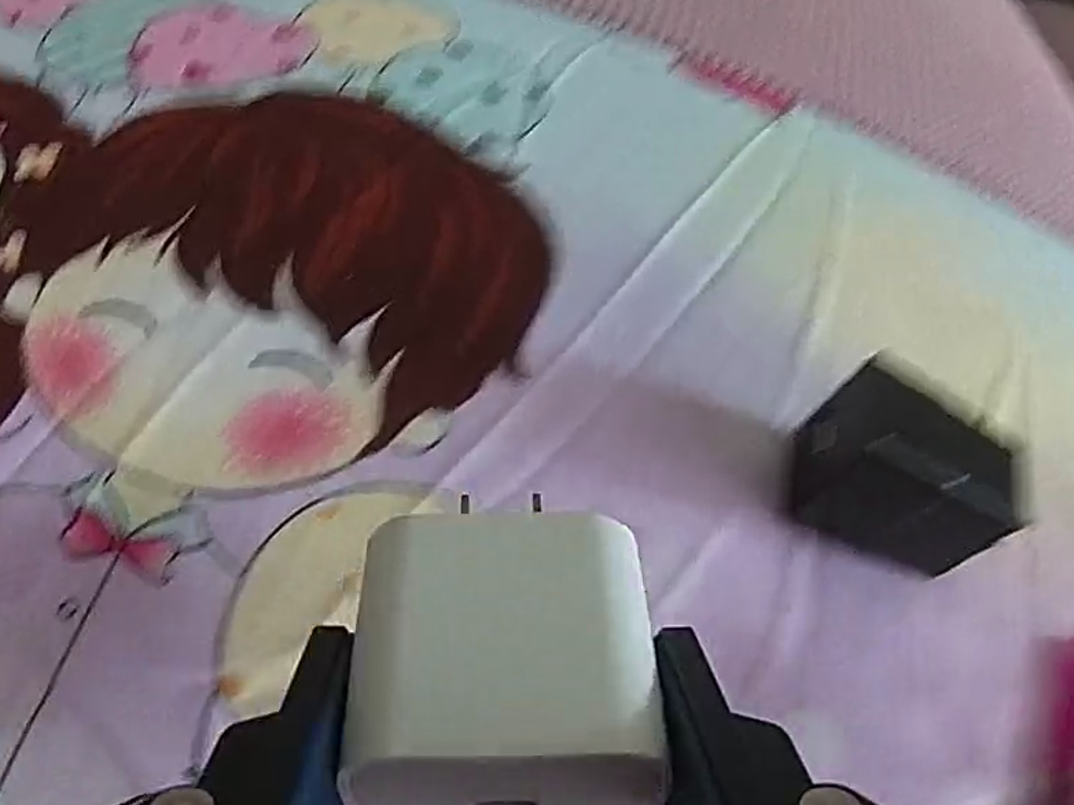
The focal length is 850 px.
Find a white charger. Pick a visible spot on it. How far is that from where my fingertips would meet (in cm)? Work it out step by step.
Where the fingertips would meet: at (492, 658), depth ≈ 13.1 cm
White charger: at (501, 704), depth ≈ 9.8 cm
Forward = object depth - fingertip depth = 9.8 - 13.1 = -3.3 cm
Right of the fingertips ≈ 0.1 cm
Down from the fingertips ≈ -0.3 cm
Straight-line distance = sqrt(forward^2 + right^2 + down^2) = sqrt((-3.3)^2 + 0.1^2 + (-0.3)^2) = 3.3 cm
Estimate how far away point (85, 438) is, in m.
0.18
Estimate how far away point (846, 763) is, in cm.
17.3
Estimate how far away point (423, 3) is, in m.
0.30
